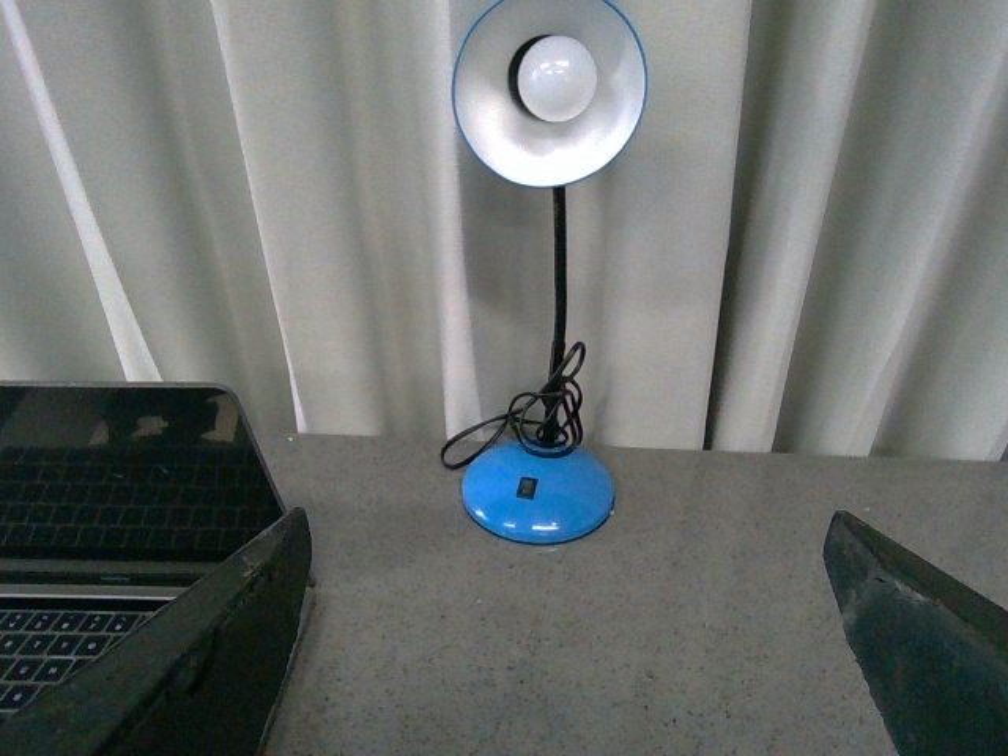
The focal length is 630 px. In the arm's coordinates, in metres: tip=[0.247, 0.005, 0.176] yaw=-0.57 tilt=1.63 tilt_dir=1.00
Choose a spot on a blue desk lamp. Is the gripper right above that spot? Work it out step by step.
Blue desk lamp: at (539, 489)
Where the gripper would land: below the image
Offset right in the image ≈ 0.015 m
Offset up in the image ≈ 0.360 m
Image right, in the arm's axes = (cos(yaw), sin(yaw)) = (cos(-0.57), sin(-0.57)) = (0.842, -0.540)
Image up, in the arm's axes = (-sin(yaw), cos(yaw)) = (0.540, 0.842)
Move = offset right × image right + offset up × image up = 0.015 × (0.842, -0.540) + 0.360 × (0.540, 0.842) = (0.207, 0.295) m
New position = tip + move = (0.247, 0.005) + (0.207, 0.295) = (0.454, 0.300) m
Length of the move = √(0.207² + 0.295²) = 0.360 m
Lined up (within 0.02 m)? 0.360 ≥ 0.02, so no
